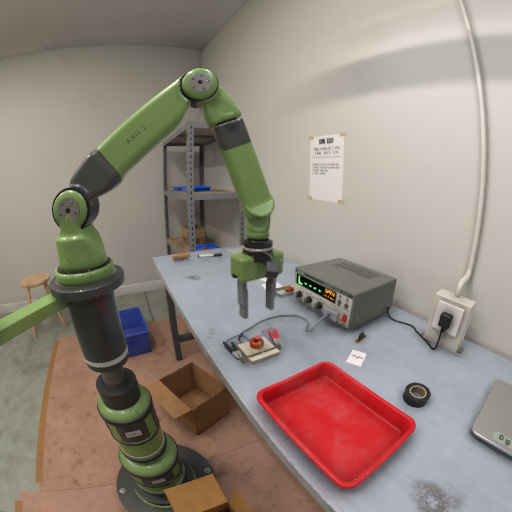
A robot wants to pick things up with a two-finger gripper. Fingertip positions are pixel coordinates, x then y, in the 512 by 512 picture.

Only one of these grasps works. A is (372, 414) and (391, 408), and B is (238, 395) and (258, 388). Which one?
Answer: A

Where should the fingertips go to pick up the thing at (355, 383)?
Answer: [[284, 454], [306, 442]]

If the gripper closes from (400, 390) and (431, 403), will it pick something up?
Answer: Yes

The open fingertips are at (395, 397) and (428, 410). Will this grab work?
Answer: No

